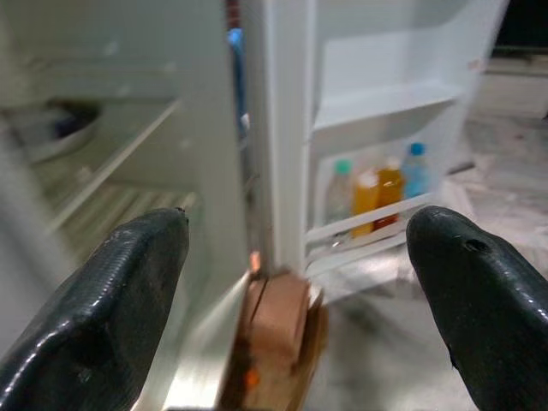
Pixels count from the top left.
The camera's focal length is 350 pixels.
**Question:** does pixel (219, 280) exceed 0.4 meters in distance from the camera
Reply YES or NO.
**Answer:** YES

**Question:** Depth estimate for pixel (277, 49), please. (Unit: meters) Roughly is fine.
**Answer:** about 0.48 meters

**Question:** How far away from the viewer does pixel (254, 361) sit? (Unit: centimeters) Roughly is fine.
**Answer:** about 81 centimeters

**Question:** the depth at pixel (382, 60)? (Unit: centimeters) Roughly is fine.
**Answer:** about 60 centimeters

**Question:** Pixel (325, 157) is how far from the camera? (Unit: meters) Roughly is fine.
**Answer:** about 0.68 meters

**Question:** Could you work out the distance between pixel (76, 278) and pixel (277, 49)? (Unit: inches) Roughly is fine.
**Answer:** about 19 inches

